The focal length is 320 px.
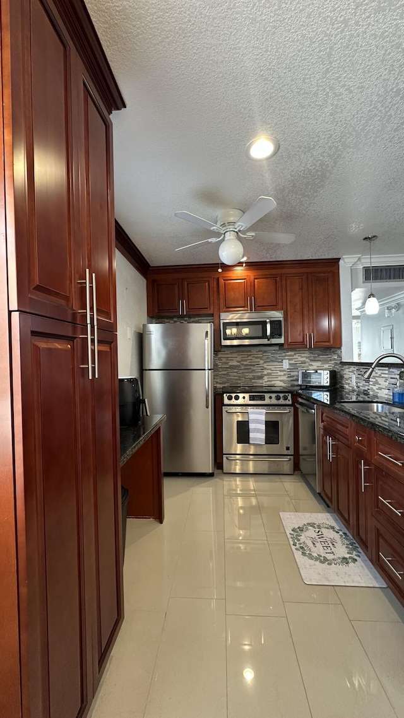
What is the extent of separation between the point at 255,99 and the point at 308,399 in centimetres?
240

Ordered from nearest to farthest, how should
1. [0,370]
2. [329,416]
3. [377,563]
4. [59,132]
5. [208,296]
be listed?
[0,370], [59,132], [377,563], [329,416], [208,296]

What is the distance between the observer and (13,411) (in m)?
0.69

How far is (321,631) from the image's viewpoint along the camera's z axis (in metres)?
1.45

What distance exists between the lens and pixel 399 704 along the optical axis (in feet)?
3.75

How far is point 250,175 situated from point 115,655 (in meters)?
2.52

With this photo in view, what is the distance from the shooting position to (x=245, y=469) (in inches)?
139

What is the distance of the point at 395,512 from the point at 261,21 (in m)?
2.03

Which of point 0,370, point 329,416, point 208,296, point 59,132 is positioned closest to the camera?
point 0,370

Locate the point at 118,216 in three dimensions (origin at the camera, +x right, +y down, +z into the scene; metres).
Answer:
(-0.65, -1.11, 2.51)

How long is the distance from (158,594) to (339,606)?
919 millimetres

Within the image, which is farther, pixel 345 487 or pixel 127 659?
pixel 345 487

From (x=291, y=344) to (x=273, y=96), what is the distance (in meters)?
2.66

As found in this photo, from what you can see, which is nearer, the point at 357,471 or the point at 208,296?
the point at 357,471

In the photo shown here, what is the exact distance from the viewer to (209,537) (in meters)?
2.23

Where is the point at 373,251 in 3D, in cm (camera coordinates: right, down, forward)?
(184, -115, 346)

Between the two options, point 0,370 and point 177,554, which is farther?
point 177,554

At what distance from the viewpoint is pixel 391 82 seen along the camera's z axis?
1.30 m

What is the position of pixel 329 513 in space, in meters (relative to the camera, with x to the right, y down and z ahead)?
(1.01, 1.23, 2.57)

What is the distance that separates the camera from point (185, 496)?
296cm

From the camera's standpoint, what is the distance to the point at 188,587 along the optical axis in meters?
1.75

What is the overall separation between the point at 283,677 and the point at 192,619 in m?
0.46

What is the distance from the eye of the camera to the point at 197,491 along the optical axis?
3.06 m
